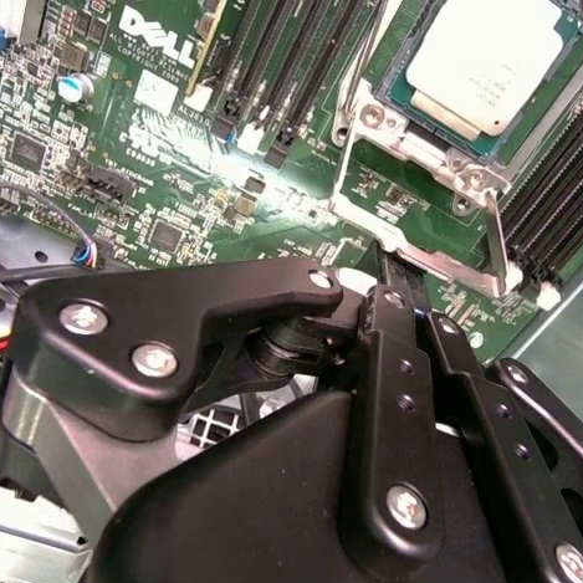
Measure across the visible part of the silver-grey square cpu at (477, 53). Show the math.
Real size ≈ 4.3 cm
Edge pixels: (430, 26), (537, 87)
Size in the image = sqrt((537 - 430)^2 + (87 - 26)^2) = 123 px
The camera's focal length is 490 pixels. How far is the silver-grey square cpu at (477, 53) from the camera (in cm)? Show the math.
Distance = focal length * real size / size in the image = 490 * 4.3 / 123 = 17.1 cm
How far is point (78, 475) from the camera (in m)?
0.064
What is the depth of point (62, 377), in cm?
6.5
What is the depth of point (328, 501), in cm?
6.7
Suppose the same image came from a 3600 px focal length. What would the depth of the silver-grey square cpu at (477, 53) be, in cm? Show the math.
Distance = focal length * real size / size in the image = 3600 * 4.3 / 123 = 125.9 cm
